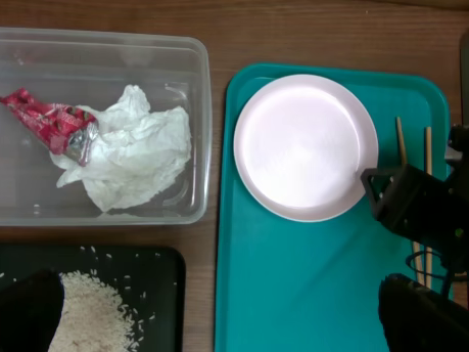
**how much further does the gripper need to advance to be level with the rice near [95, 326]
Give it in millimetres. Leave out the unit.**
194

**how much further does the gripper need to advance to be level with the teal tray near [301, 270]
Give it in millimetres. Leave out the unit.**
251

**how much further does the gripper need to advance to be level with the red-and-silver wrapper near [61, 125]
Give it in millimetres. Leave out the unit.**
270

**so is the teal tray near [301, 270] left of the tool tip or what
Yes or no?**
No

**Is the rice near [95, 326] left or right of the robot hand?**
left

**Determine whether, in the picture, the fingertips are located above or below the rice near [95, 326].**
Above

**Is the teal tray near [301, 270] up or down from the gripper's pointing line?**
down

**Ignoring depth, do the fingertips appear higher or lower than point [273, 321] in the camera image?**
Higher

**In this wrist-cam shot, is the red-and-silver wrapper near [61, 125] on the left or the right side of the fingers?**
left

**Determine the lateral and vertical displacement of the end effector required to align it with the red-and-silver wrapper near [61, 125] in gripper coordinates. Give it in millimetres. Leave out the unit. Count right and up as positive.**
-174, -43

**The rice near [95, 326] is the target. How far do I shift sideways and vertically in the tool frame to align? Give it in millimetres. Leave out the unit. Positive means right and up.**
-149, -264

